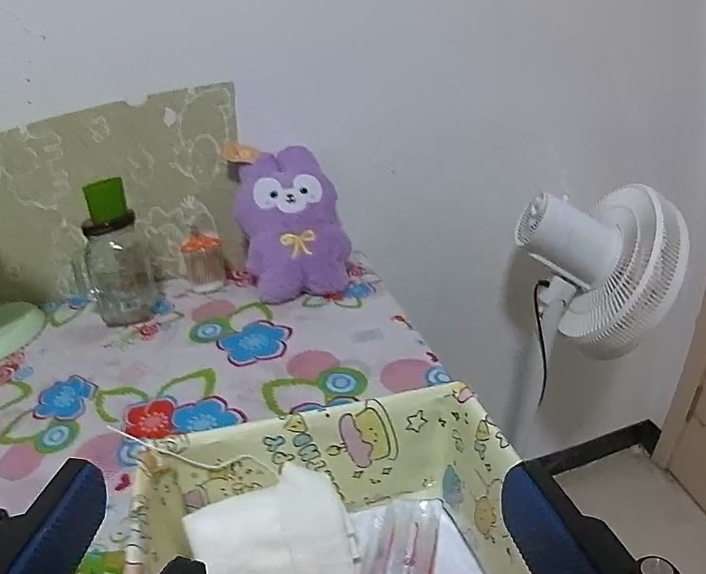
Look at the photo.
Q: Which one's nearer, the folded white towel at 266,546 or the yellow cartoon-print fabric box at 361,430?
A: The folded white towel.
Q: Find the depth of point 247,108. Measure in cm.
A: Roughly 66.9 centimeters.
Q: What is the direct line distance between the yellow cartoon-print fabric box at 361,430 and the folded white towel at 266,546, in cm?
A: Roughly 8.7 centimeters.
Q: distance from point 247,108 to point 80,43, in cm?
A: Roughly 27.0 centimeters.
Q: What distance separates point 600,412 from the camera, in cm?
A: Roughly 114.3 centimeters.
